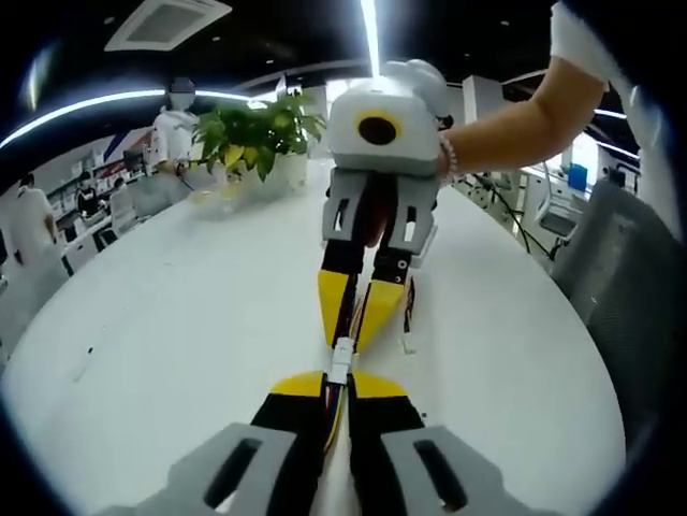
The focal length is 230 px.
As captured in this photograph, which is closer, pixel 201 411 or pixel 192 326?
pixel 201 411

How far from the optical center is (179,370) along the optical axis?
0.473 ft

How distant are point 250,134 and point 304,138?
0.162m

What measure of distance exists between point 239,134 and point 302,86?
18.490 ft

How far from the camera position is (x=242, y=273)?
272mm

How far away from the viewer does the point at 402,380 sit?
0.140 meters

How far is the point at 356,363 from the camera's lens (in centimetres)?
15.4

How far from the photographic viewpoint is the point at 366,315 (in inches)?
5.36

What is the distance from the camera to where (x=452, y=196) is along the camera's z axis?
1.742 ft

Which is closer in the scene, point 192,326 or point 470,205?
point 192,326

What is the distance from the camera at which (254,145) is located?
45.8 cm

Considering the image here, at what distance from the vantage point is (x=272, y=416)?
0.061 meters

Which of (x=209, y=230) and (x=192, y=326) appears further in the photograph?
(x=209, y=230)

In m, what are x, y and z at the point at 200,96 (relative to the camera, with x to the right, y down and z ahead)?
(-3.290, -3.965, 3.350)

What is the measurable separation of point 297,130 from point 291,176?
131 mm

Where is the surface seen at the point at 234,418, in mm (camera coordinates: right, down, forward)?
(-72, 102, 115)

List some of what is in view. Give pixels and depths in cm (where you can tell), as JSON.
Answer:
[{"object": "table", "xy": [161, 323], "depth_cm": 19.2}, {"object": "cable", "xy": [333, 414]}, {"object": "potted plant", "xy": [252, 133], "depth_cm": 45.0}, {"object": "white connector", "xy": [341, 358], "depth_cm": 13.1}]

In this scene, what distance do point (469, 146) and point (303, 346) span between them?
0.823ft
